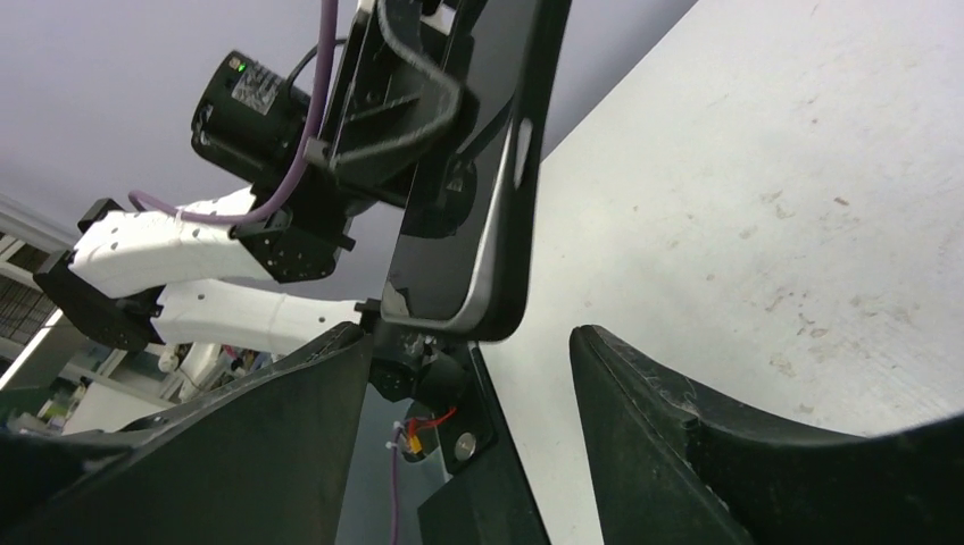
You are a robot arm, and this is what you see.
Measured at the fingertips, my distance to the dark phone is 0.017 meters.
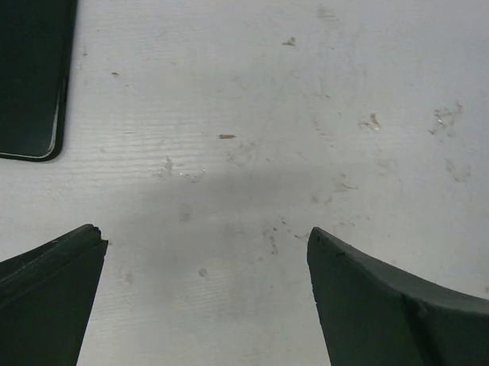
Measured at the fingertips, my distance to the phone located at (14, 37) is 0.208 meters.
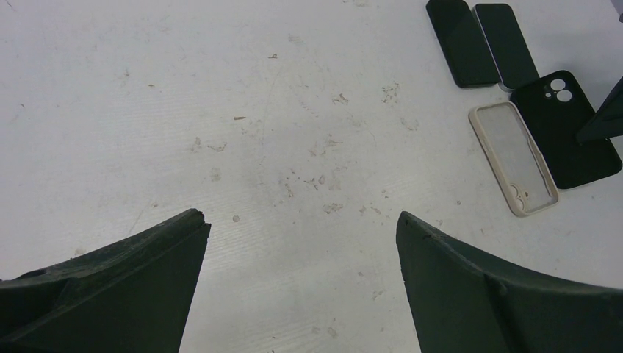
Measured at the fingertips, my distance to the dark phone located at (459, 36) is 0.431 meters.
